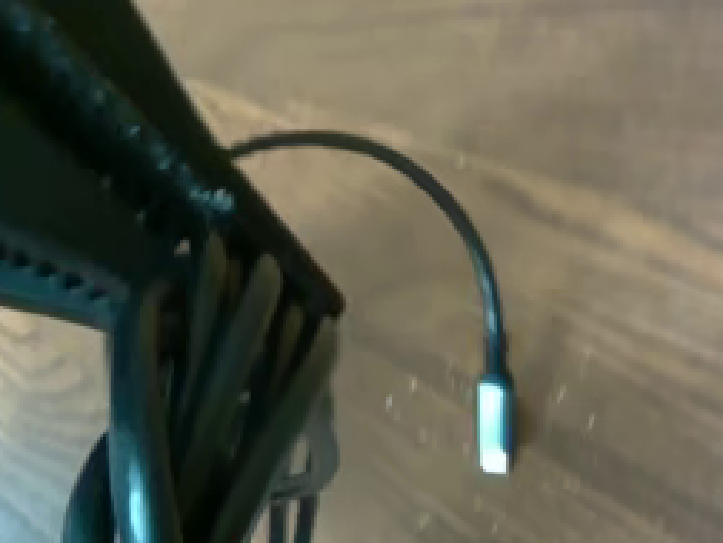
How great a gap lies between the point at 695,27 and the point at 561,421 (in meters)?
0.138

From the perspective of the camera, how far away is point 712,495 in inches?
10.22

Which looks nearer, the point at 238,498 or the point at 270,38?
the point at 238,498

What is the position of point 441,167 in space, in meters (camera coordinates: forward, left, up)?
(0.366, -0.028, 0.039)

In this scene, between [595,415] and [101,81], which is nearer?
[101,81]

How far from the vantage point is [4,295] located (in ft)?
0.495

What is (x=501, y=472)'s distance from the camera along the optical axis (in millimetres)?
295

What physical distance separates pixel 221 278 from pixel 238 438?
26 mm

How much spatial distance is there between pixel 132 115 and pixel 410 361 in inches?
8.63

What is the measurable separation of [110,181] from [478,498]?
19.5 centimetres

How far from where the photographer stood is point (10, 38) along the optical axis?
120mm

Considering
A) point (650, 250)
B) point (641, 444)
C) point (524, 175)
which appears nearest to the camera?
point (641, 444)

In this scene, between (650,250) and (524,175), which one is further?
(524,175)

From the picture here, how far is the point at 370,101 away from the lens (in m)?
0.406

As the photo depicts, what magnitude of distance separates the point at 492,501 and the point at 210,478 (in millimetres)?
204

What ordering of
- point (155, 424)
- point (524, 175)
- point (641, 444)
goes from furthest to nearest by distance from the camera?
point (524, 175)
point (641, 444)
point (155, 424)

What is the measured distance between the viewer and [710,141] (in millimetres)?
307

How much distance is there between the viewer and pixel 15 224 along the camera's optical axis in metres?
0.117

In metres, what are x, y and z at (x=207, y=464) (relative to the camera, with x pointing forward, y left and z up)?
(0.102, 0.017, -0.021)

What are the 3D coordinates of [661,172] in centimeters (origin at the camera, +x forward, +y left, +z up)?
(31.2, -9.0, 3.0)

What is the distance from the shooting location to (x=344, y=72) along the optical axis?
425mm

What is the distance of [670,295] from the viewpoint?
0.956 ft

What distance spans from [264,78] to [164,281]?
35.0cm
